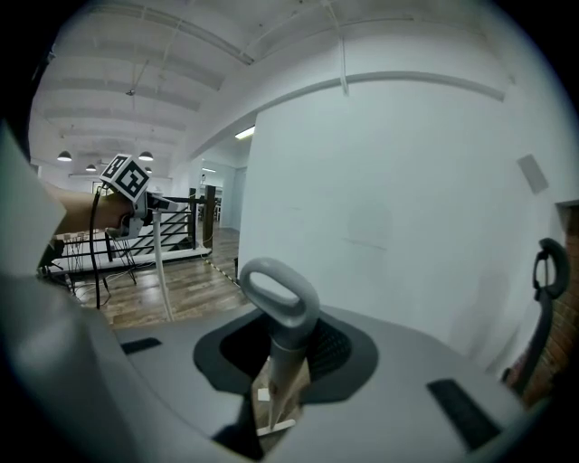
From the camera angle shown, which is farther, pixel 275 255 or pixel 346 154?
pixel 275 255

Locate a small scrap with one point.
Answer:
[263, 394]

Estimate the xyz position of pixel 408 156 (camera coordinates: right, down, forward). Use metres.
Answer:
(0.669, -0.433, 0.577)

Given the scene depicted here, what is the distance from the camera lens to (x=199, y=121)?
2.409 metres

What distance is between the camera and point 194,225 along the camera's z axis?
202.7cm

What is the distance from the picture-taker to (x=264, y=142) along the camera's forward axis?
1.210 metres

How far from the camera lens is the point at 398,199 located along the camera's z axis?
642 mm

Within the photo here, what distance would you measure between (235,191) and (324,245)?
4710 millimetres

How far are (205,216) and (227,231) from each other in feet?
7.606

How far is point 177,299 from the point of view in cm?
106.2

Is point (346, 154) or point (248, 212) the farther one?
point (248, 212)

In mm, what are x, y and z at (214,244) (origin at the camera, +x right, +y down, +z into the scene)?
(-1751, 276, 2892)

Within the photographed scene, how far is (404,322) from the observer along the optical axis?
611 mm

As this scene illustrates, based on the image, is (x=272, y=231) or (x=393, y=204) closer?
(x=393, y=204)

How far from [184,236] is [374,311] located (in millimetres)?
3770

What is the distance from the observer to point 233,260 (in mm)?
2265

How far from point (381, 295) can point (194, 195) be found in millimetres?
3865

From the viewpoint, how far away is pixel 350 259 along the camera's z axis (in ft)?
2.701
